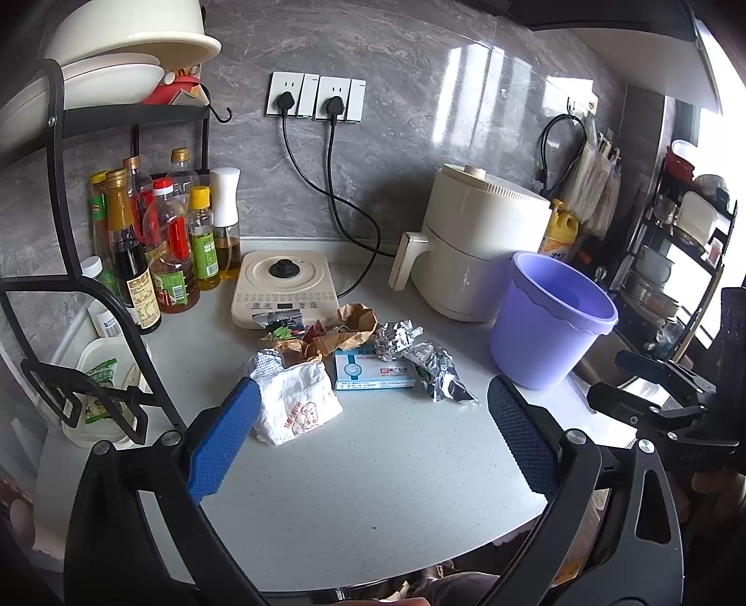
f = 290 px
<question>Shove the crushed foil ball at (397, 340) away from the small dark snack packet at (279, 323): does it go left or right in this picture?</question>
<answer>right</answer>
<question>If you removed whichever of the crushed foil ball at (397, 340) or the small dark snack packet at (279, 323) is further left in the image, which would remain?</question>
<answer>the crushed foil ball</answer>
